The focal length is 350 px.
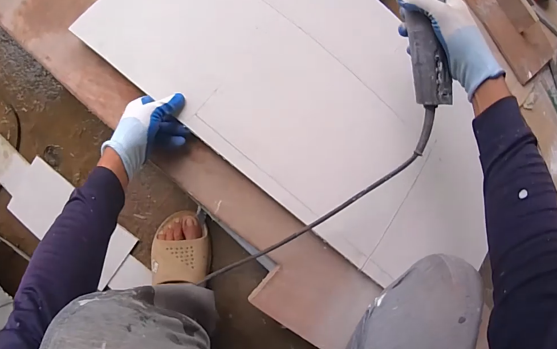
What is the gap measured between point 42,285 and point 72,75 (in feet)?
1.370

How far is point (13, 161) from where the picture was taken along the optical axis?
60.6 centimetres

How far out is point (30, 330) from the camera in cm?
23.1

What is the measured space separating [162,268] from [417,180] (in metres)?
0.510

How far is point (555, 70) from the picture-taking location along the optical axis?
2.601 ft

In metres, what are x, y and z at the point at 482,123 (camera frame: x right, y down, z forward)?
(0.238, -0.057, 0.352)

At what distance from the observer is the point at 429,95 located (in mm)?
408

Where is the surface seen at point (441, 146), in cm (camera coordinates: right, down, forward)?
(33.7, -5.5, 66.4)

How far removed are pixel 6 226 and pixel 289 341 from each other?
0.690m

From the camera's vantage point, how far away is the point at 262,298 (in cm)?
59.7

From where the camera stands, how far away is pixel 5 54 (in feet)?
1.950

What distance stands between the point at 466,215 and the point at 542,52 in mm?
565

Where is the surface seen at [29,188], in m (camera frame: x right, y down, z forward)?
(-0.523, 0.033, 0.606)

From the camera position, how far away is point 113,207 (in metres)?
0.407

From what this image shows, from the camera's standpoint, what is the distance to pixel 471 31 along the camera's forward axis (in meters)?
0.337

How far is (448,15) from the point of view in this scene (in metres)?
0.344
